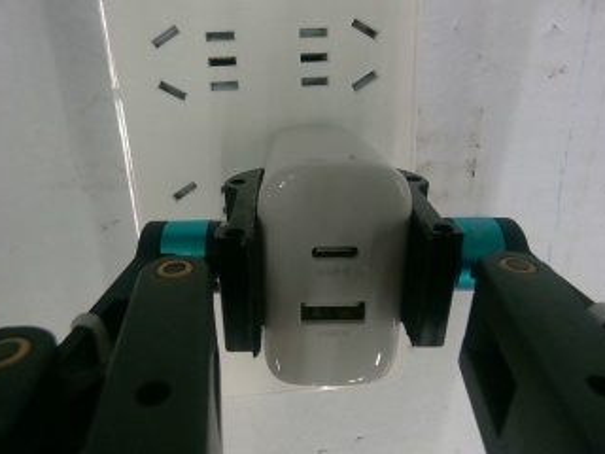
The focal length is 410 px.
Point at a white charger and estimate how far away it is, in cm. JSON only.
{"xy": [333, 275], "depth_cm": 8.2}
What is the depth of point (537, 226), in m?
0.170
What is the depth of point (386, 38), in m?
0.114
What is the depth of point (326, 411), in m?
0.189
